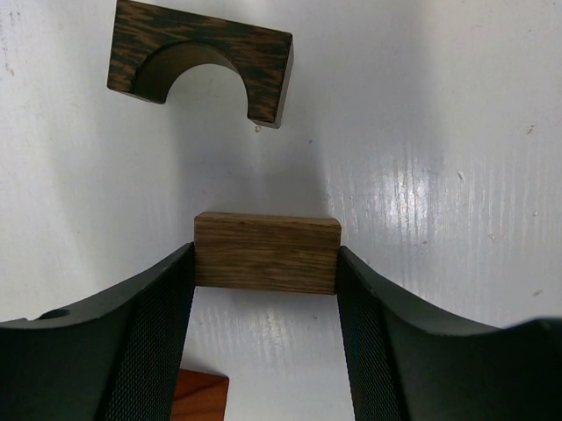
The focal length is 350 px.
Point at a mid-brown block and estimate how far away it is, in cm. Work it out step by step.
Location: (247, 252)
Edge pixels: (195, 249), (336, 256)
Span in the image = √((336 − 195)² + (256 − 249)²) = 141 px
Actual span ≈ 5.7 cm
Distance = focal length × actual span ÷ span in the image = 350 × 5.7 ÷ 141 = 14.1 cm
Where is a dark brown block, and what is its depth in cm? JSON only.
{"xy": [159, 41], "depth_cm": 11.4}
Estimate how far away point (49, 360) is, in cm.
5.4
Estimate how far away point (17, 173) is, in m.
0.153
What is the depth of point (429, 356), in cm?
5.6
